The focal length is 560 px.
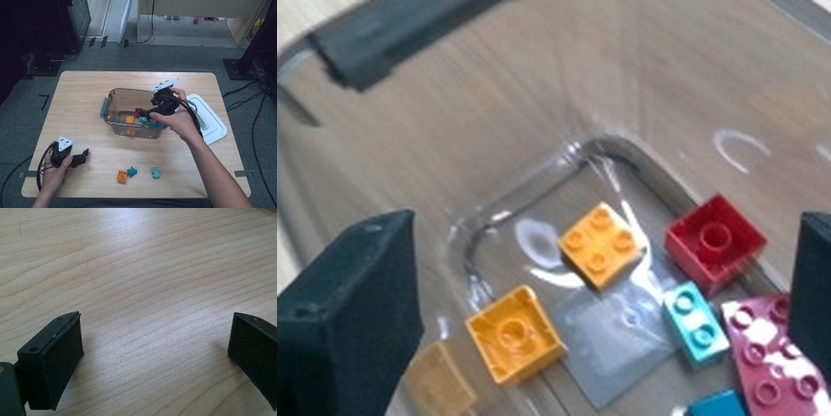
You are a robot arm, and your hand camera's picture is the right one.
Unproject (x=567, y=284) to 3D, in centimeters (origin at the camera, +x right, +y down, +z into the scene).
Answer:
(0.6, 3.7, 27.2)

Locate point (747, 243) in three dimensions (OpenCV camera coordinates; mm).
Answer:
(85, 16, 242)

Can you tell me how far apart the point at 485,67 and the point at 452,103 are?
0.071 feet

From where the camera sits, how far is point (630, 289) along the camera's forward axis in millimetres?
264

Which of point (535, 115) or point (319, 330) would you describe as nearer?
point (319, 330)

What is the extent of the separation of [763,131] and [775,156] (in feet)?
0.040

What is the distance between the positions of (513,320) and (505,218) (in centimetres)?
6.9

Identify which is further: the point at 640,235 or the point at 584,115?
the point at 584,115

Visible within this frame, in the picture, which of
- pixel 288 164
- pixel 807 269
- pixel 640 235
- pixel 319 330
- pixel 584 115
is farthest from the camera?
pixel 584 115

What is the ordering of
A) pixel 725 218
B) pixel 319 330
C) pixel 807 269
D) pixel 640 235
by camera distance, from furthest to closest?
1. pixel 640 235
2. pixel 725 218
3. pixel 807 269
4. pixel 319 330

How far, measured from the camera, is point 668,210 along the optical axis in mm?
281

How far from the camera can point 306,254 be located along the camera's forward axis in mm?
148

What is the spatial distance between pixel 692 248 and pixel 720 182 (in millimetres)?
44

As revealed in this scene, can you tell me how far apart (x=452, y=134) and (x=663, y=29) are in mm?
105

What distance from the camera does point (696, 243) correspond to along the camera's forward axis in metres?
0.247

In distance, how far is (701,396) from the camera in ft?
0.781

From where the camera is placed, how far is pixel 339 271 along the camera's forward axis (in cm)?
7.6

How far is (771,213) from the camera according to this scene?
0.826ft

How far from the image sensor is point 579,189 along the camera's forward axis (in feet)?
0.968

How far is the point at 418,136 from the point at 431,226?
0.217 ft

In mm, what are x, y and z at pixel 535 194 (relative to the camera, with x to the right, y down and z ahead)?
(-9, -7, 298)

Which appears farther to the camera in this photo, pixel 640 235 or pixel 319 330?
pixel 640 235

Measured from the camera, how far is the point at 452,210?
297mm
